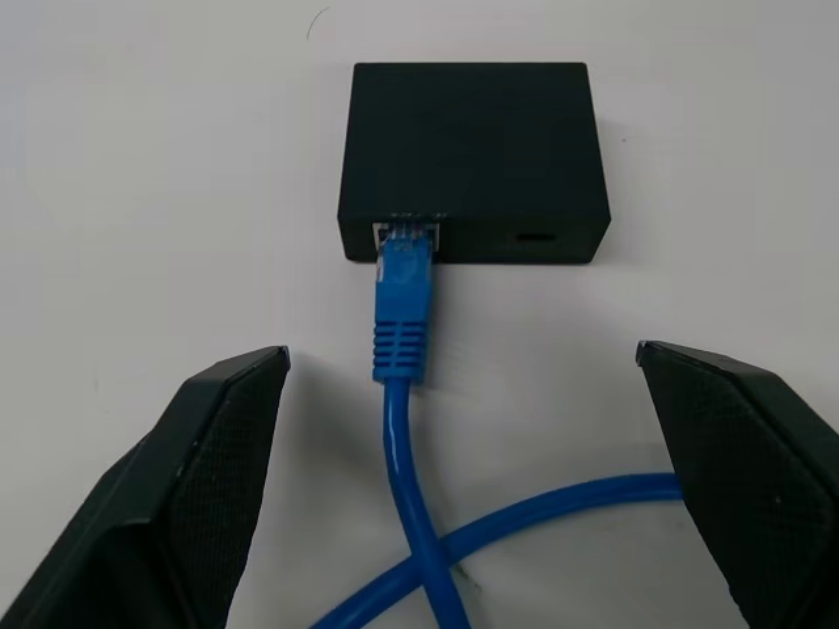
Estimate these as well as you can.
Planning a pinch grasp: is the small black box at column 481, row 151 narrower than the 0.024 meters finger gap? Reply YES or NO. NO.
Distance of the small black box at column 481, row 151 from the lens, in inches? 4.4
